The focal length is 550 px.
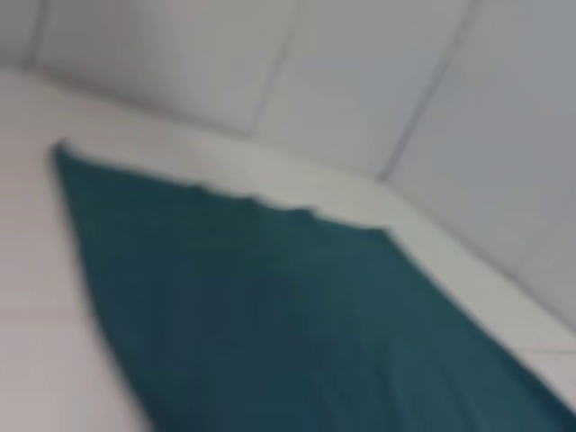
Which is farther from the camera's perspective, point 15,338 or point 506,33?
point 506,33

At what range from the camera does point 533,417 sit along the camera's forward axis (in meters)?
0.551

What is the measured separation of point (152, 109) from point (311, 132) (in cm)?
34.9

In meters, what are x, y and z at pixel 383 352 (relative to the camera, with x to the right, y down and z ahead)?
(0.098, 0.128, 0.529)

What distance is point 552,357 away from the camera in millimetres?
730

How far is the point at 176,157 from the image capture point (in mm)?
754

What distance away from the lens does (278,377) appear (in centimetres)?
41.7

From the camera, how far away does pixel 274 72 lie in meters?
1.021

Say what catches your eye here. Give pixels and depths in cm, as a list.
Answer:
- shirt [270,315]: 49.1 cm

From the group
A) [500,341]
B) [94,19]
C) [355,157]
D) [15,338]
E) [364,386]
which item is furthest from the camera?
[355,157]

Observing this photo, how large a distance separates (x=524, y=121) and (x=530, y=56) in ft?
0.420

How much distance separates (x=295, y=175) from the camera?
93.4 cm

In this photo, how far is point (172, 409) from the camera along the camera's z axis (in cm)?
34.2

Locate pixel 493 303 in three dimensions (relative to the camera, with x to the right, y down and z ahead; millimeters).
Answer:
(313, 125, 818)

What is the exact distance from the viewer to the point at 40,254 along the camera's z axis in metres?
0.421

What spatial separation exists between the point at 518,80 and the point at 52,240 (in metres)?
0.937

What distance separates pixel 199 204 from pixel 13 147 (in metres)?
0.199

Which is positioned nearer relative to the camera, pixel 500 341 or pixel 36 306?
pixel 36 306
